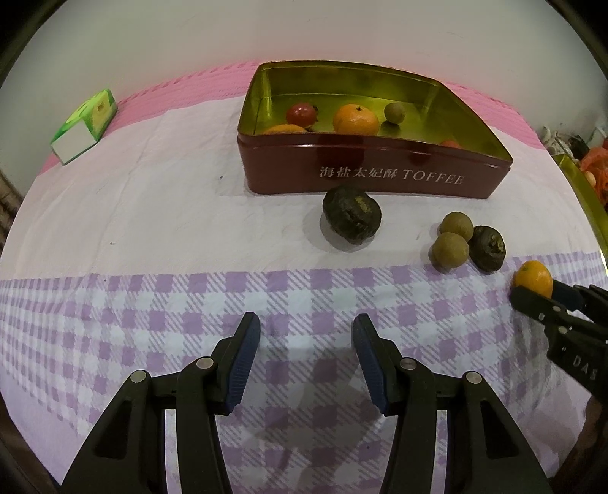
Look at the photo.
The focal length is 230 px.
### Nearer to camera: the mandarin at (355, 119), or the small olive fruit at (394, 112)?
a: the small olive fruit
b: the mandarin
b

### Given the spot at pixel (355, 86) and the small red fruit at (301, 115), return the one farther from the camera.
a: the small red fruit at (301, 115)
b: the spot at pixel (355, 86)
b

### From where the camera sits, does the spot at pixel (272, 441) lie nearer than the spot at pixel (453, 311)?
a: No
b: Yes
b

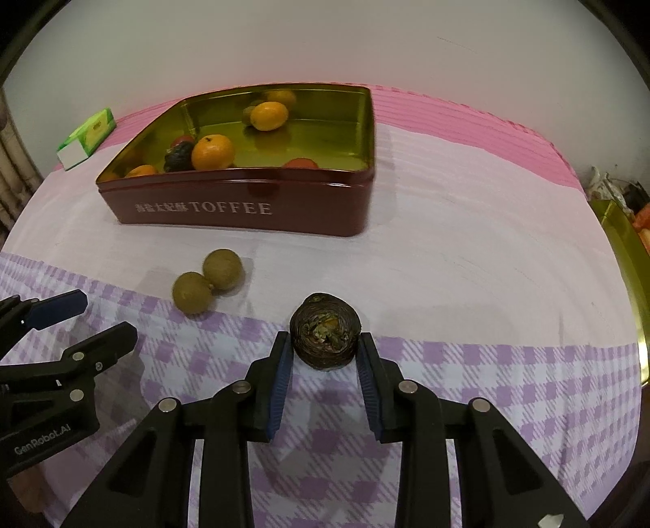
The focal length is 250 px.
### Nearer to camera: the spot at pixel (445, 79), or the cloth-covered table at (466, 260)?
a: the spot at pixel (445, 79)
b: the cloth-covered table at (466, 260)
b

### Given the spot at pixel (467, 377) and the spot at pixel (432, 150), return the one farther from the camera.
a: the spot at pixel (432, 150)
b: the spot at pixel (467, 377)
a

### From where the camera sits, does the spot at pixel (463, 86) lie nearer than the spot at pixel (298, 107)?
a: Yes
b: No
b

